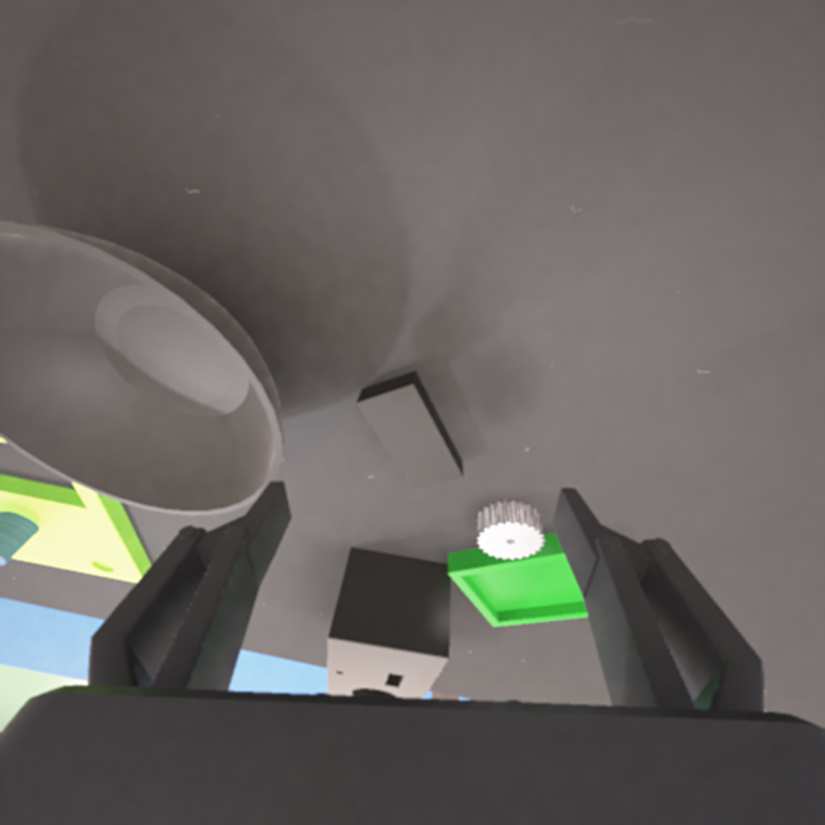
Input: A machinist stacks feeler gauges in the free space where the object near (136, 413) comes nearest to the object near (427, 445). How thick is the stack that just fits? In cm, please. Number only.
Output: 3
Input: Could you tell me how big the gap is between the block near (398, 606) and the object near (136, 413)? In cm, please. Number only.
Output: 10
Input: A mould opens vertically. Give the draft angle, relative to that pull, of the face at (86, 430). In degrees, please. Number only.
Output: 32
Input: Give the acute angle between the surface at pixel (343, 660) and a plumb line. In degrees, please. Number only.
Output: 90
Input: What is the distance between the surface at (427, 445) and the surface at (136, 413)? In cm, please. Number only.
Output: 14
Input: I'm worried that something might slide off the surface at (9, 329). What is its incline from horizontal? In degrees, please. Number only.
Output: 55
